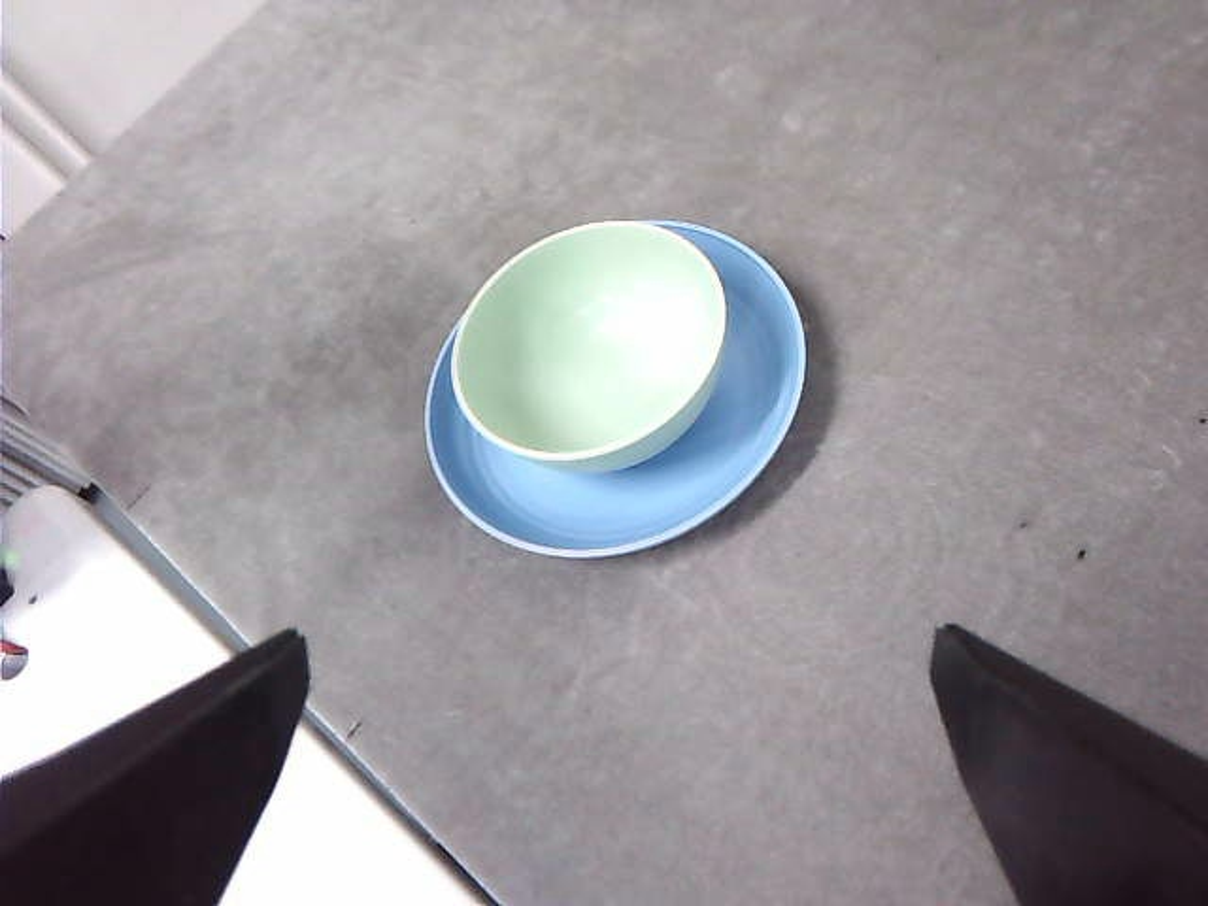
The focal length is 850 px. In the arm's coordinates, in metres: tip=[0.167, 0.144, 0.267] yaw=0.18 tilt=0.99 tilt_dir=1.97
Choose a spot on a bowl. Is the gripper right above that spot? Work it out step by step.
Bowl: pixel (589, 340)
Where the gripper would land: (824, 878)
Error right in the picture ≈ -0.087 m
Error up in the picture ≈ 0.260 m
Picture right, in the arm's axes = (cos(yaw), sin(yaw)) = (cos(0.18), sin(0.18)) = (0.984, 0.179)
Picture up, in the arm's axes = (-sin(yaw), cos(yaw)) = (-0.179, 0.984)
Move = error right × picture right + error up × picture up = -0.087 × (0.984, 0.179) + 0.260 × (-0.179, 0.984) = (-0.132, 0.240) m
New position = tip + move = (0.167, 0.144) + (-0.132, 0.240) = (0.035, 0.384) m
Length of the move = √((-0.132)² + 0.240²) = 0.274 m
Lined up (within 0.02 m)? 0.274 ≥ 0.02, so no
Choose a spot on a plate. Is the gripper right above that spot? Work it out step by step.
Plate: pixel (538, 508)
Where the gripper would land: (824, 878)
Error right in the picture ≈ -0.119 m
Error up in the picture ≈ 0.169 m
Picture right, in the arm's axes = (cos(yaw), sin(yaw)) = (cos(0.18), sin(0.18)) = (0.984, 0.179)
Picture up, in the arm's axes = (-sin(yaw), cos(yaw)) = (-0.179, 0.984)
Move = error right × picture right + error up × picture up = -0.119 × (0.984, 0.179) + 0.169 × (-0.179, 0.984) = (-0.147, 0.145) m
New position = tip + move = (0.167, 0.144) + (-0.147, 0.145) = (0.020, 0.289) m
Length of the move = √((-0.147)² + 0.145²) = 0.206 m
Lined up (within 0.02 m)? 0.206 ≥ 0.02, so no
